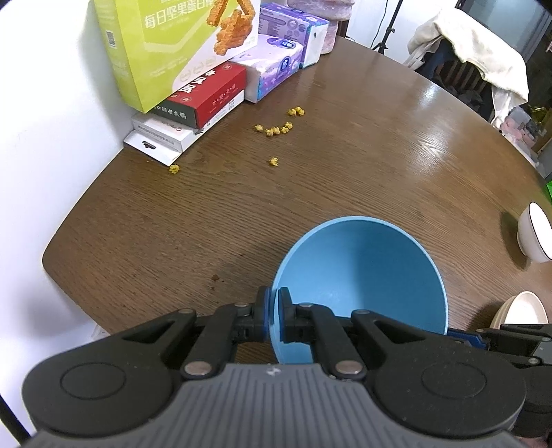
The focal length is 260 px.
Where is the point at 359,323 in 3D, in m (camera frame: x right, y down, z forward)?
(0.031, 0.034, 0.086)

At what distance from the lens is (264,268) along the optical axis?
0.249 m

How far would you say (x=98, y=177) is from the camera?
267mm

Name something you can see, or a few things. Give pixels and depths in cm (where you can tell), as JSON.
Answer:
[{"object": "blue bowl", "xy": [358, 275], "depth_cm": 22.6}, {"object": "white bowl", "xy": [535, 237]}, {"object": "brown table", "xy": [345, 165], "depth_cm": 32.0}]

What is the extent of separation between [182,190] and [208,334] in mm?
228

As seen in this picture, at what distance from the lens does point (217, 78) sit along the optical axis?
0.918 ft

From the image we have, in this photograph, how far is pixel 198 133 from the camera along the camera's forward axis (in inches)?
11.69

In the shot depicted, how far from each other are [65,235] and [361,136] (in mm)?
422

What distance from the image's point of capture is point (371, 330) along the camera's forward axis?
7.8 cm

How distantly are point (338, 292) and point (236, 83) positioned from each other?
280 mm

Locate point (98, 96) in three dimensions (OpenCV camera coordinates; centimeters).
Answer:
(-19.9, -15.2, 21.2)

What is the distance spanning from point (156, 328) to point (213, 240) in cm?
17.9

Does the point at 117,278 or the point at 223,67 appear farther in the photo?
the point at 223,67

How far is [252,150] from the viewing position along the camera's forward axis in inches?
12.20

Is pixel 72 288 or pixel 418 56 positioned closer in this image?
pixel 72 288

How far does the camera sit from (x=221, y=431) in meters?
0.038

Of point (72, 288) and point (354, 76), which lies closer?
point (72, 288)

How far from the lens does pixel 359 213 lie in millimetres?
292
